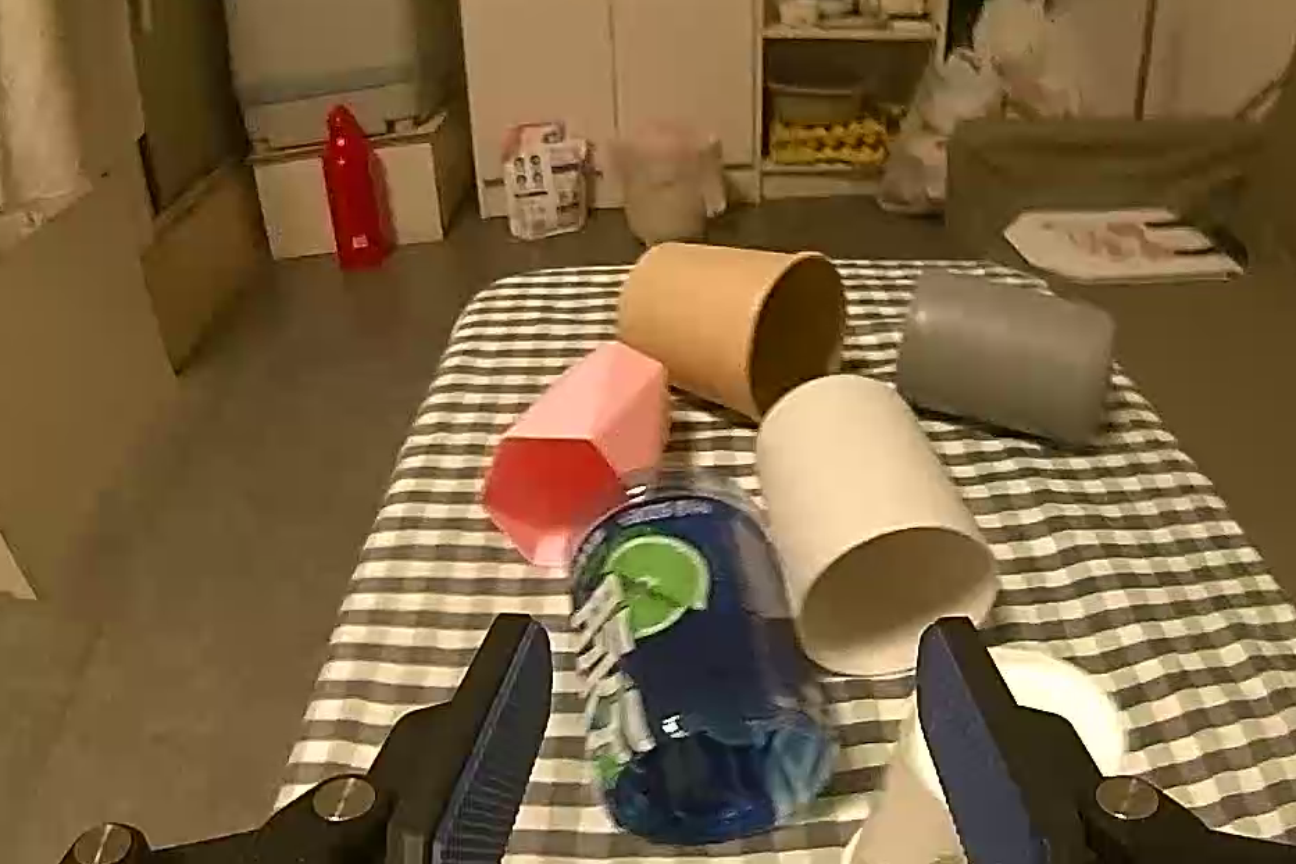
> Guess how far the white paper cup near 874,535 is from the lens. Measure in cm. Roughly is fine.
26 cm, roughly.
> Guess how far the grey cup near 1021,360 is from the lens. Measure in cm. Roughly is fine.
39 cm, roughly.
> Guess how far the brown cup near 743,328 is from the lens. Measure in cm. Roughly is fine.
38 cm, roughly.
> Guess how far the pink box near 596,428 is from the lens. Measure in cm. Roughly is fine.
32 cm, roughly.
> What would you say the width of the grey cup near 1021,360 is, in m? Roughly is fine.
Just about 0.07 m.
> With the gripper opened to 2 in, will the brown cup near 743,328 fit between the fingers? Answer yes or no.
no
